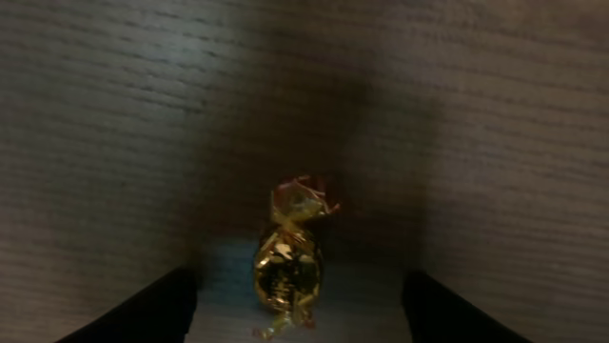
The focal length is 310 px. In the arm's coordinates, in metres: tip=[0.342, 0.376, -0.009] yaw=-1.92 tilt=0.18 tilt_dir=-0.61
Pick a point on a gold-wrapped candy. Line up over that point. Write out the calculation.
Gold-wrapped candy: at (287, 262)
Spot straight below the gripper: (303, 270)
Gap right in the picture ~ -0.004 m
Gap up in the picture ~ 0.009 m
Picture right, in the arm's axes = (cos(yaw), sin(yaw)) = (cos(-1.92), sin(-1.92)) = (-0.342, -0.940)
Picture up, in the arm's axes = (-sin(yaw), cos(yaw)) = (0.940, -0.342)
Move = gap right * picture right + gap up * picture up = -0.004 * (-0.342, -0.940) + 0.009 * (0.940, -0.342) = (0.010, 0.001) m
Goal = tip + move = (0.342, 0.376) + (0.010, 0.001) = (0.352, 0.377) m
Length of the move = sqrt(0.010**2 + 0.001**2) = 0.010 m
Lined up to begin with (within 0.02 m)? 0.010 < 0.02, so yes
